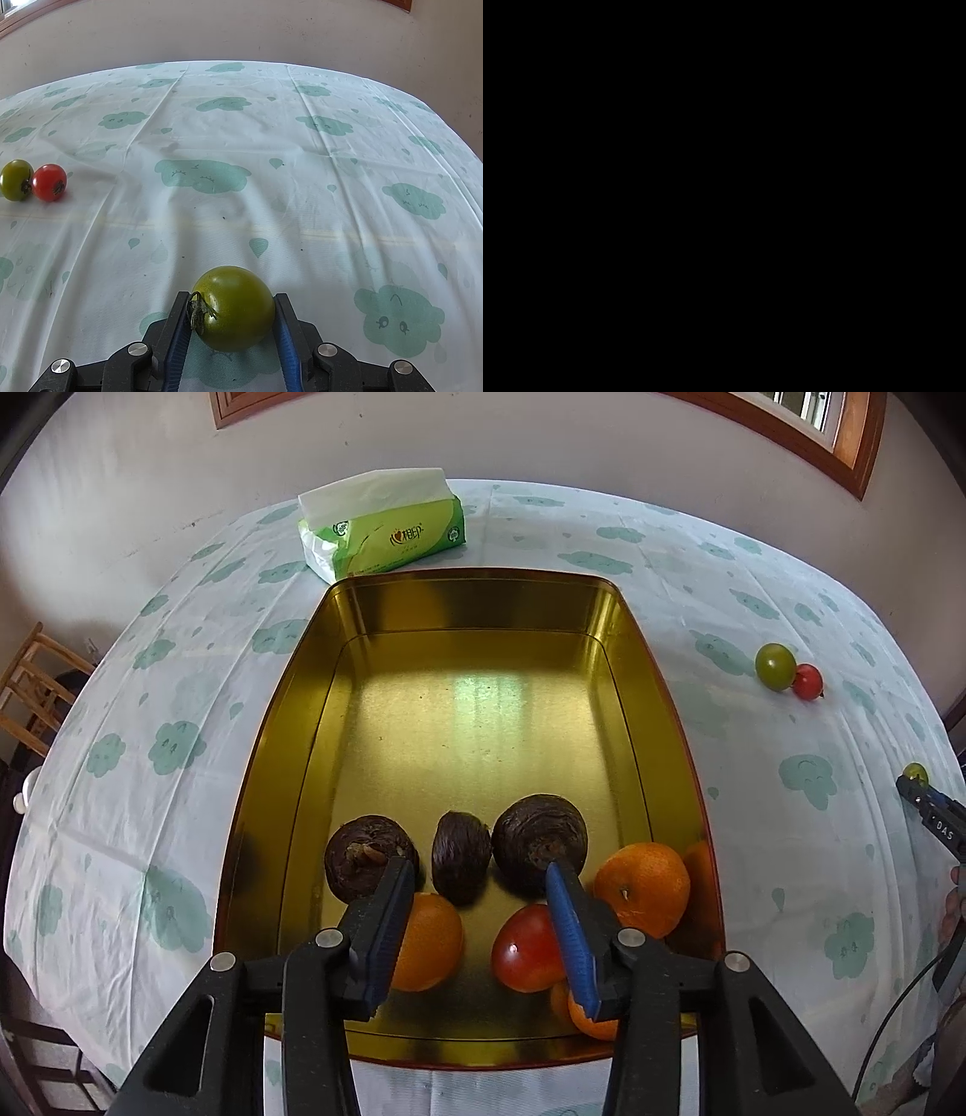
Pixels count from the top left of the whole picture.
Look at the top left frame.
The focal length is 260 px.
**From this vantage point, how far off is the small red tomato located at <49, 182>?**
6.4 inches

**how far is the small red tomato located at <49, 182> from the green tomato located at <17, 179> in real life**
1.6 inches

**Range to the green tomato located at <17, 179>?**
6.3 inches

**I need to know if the plain white wall located at <230, 30> is closer than 30 inches to the camera.**
Yes

**depth of the white cloth located at <230, 208>**
6.8 inches

**From pixel <342, 136>, how far is the white cloth located at <230, 208>?**
6.5 inches

**How far does pixel <342, 136> lie from the point of view of this shot?**
10.4 inches

**Am I right that pixel <35, 91> is closer to the camera than pixel <381, 59>, or not?**
Yes

